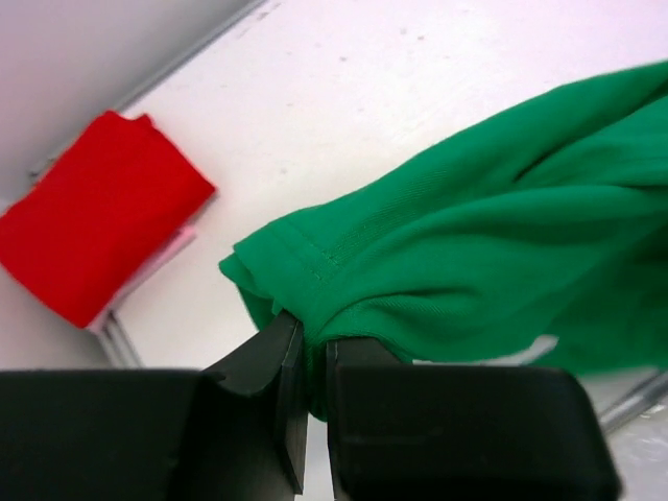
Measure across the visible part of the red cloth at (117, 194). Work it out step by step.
Real size ≈ 25.3 cm
Edge pixels: (27, 288), (169, 141)
Size in the image = √((169 - 27)² + (288 - 141)²) = 204 px
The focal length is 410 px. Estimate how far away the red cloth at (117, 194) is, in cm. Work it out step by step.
Depth = focal length × real size / size in the image = 410 × 25.3 / 204 = 50.8 cm
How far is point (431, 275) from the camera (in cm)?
13.1
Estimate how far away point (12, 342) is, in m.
0.52
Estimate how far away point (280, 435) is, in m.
0.08
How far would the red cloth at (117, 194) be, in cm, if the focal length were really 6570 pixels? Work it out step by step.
Depth = focal length × real size / size in the image = 6570 × 25.3 / 204 = 814.8 cm
